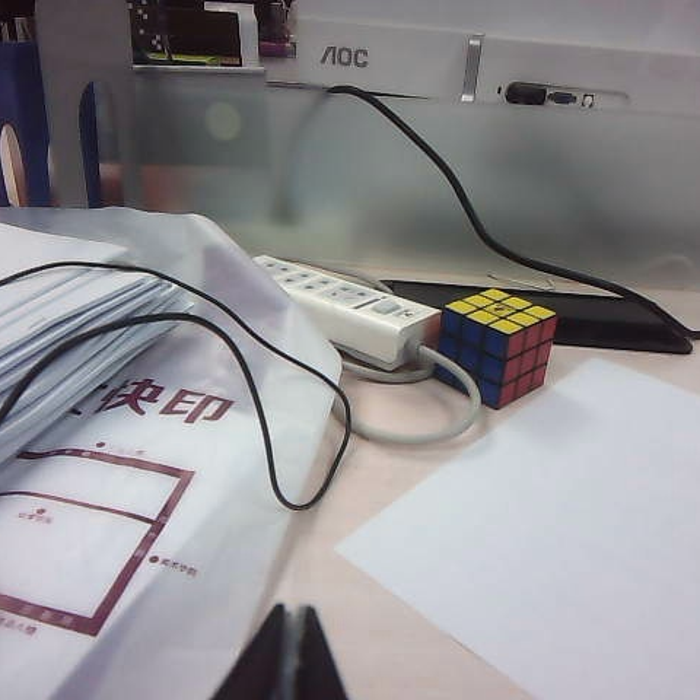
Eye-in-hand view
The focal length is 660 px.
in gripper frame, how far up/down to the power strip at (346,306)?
You'd move 128 millimetres down.
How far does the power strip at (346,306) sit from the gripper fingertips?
About 398 millimetres from the power strip at (346,306).
